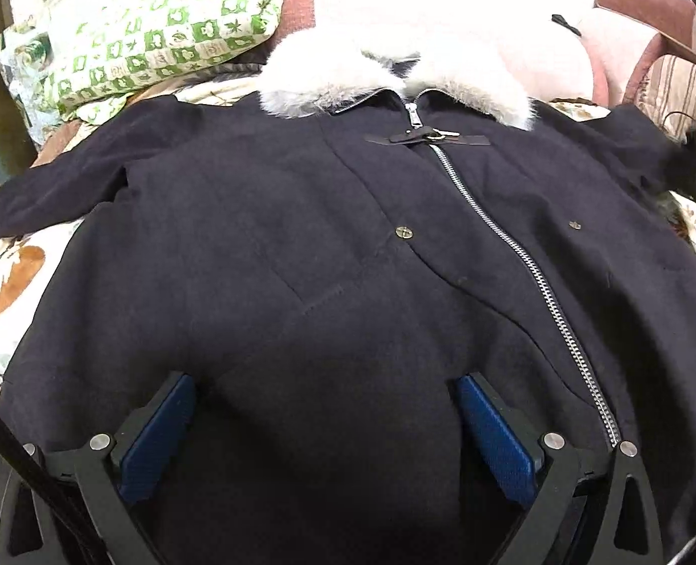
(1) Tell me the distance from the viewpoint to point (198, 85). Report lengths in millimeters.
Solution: approx. 414 millimeters
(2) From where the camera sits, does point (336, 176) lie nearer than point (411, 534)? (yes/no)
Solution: no
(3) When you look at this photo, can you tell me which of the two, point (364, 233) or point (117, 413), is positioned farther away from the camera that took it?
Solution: point (364, 233)
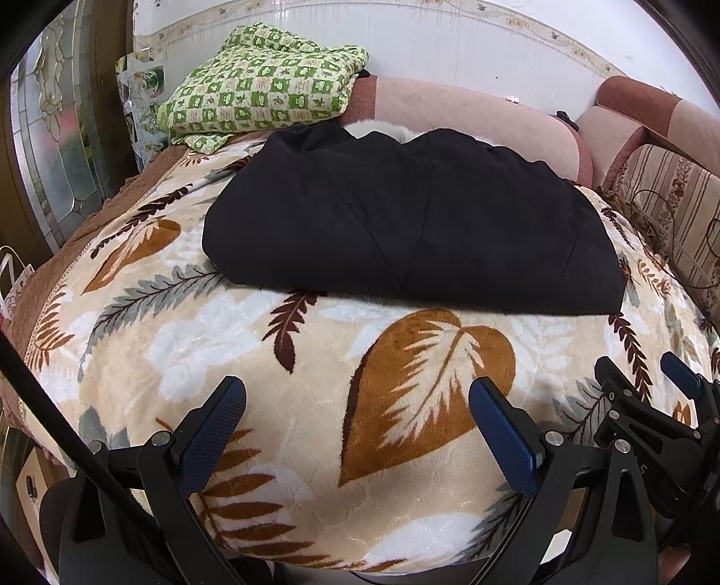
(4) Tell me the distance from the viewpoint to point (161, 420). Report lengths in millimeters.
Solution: approx. 149 millimeters
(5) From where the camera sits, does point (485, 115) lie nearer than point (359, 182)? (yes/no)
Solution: no
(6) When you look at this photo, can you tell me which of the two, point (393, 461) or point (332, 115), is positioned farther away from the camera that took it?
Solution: point (332, 115)
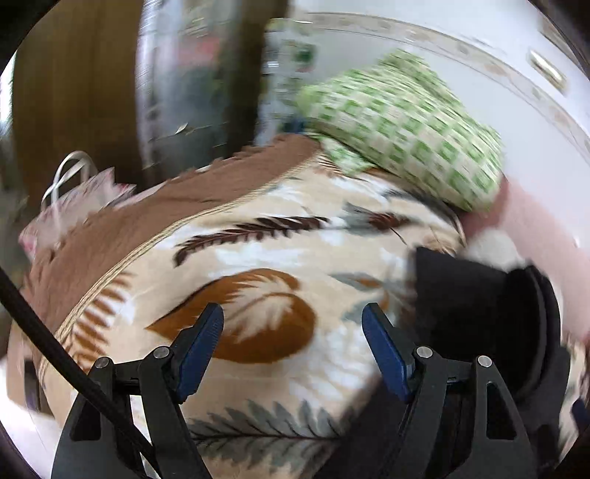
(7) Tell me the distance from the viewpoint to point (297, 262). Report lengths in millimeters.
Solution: approx. 291 millimeters
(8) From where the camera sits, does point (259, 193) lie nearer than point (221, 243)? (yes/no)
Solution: no
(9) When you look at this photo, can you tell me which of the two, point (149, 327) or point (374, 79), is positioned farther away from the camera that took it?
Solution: point (374, 79)
